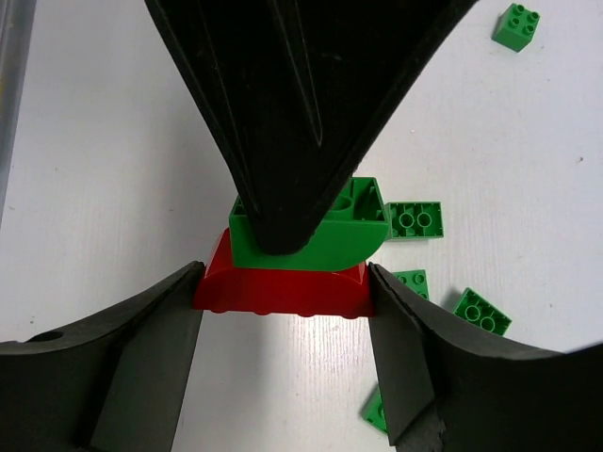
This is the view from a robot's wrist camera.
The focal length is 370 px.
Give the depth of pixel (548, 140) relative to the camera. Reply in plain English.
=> It's about 36.8 centimeters away.
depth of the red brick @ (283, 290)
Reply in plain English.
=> Depth: 12.3 centimeters.
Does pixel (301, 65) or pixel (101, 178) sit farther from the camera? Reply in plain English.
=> Pixel (101, 178), I'd say.
